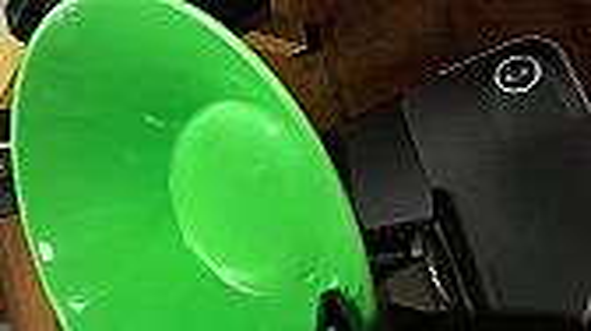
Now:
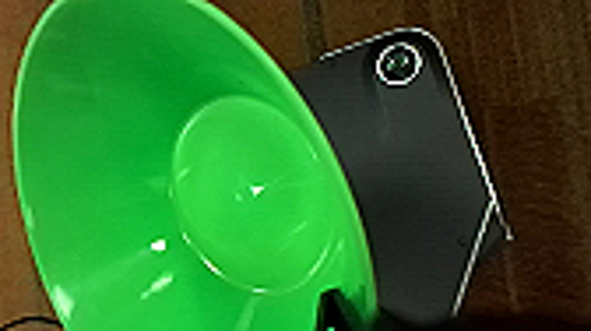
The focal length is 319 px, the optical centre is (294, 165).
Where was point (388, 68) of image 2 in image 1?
[507, 80]
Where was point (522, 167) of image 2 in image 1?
out of view
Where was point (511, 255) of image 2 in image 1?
out of view
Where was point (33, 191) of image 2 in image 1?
moved
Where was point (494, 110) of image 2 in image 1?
out of view
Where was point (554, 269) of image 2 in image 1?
out of view
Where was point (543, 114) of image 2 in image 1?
out of view
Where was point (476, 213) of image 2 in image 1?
out of view
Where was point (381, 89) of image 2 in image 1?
[501, 98]
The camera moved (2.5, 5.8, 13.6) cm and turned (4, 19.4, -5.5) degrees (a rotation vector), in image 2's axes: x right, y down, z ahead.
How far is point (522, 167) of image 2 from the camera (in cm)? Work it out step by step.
Match in image 1: out of view, so can't triangulate
Depth by eye ≈ 60.8 cm
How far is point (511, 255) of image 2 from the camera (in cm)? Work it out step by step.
Match in image 1: out of view, so can't triangulate
Depth by eye ≈ 62.7 cm
